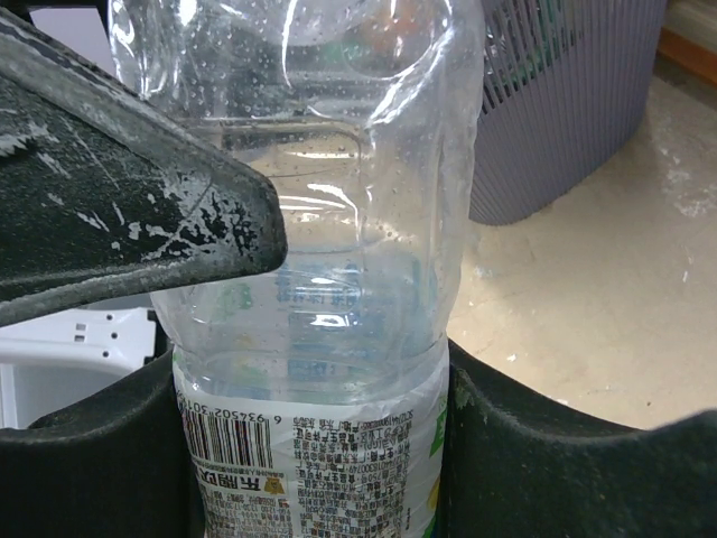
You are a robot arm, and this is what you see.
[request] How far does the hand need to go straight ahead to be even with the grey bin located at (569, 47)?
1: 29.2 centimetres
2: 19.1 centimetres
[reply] 2
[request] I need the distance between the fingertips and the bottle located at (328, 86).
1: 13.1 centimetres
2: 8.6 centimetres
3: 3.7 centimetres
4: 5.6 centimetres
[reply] 2
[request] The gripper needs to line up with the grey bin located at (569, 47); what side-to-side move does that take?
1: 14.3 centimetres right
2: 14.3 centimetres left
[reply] 1
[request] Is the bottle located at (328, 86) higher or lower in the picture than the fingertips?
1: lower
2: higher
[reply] 2
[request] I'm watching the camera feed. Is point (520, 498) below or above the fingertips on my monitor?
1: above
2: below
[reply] 2
